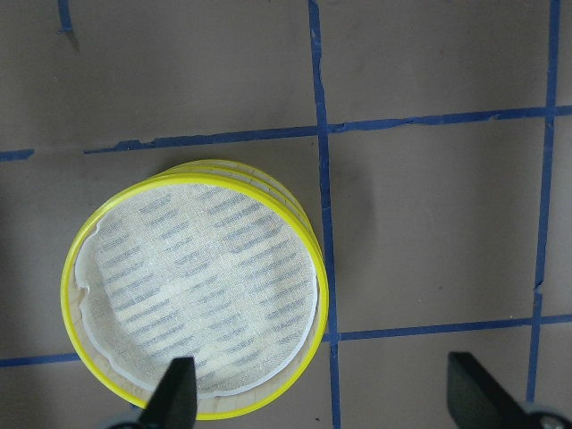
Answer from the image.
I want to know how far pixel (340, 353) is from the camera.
approximately 46.1 cm
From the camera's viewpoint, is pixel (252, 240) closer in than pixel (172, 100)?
yes
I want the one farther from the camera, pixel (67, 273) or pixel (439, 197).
pixel (439, 197)
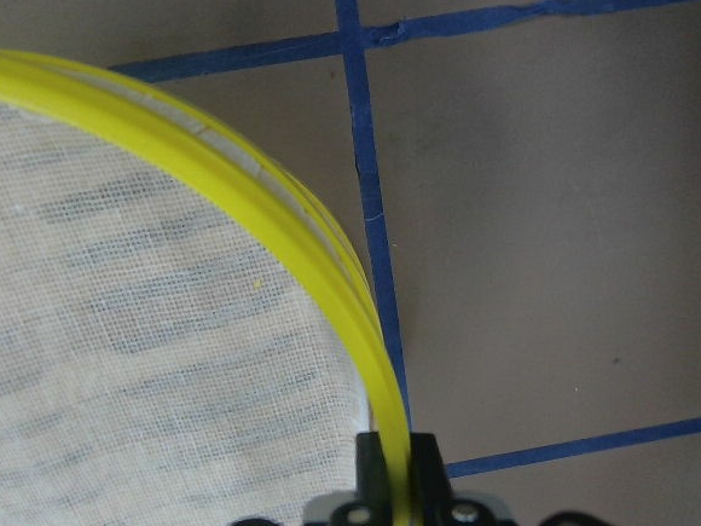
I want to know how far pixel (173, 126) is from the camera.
approximately 10.5 cm
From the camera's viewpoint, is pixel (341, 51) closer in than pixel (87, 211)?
no
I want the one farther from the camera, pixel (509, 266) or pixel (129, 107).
pixel (509, 266)
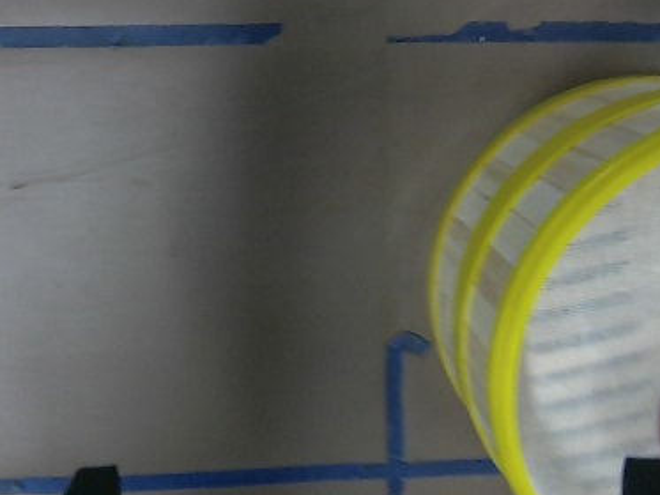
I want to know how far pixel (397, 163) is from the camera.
approximately 42.0 cm
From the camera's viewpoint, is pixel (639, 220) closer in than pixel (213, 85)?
yes
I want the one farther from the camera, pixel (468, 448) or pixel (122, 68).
pixel (468, 448)
